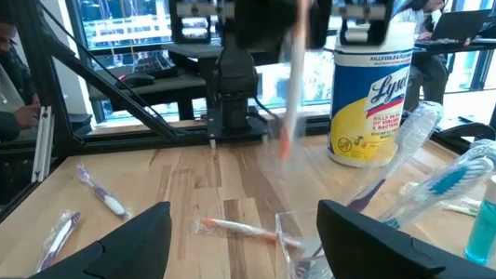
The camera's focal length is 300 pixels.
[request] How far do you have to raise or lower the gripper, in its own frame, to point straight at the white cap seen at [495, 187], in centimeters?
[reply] 6.0 down
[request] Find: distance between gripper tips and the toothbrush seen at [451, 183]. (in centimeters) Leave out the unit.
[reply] 12.8
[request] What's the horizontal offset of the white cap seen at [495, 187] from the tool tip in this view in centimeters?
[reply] 23.2 right
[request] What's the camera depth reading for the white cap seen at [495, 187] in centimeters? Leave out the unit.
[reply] 26.4
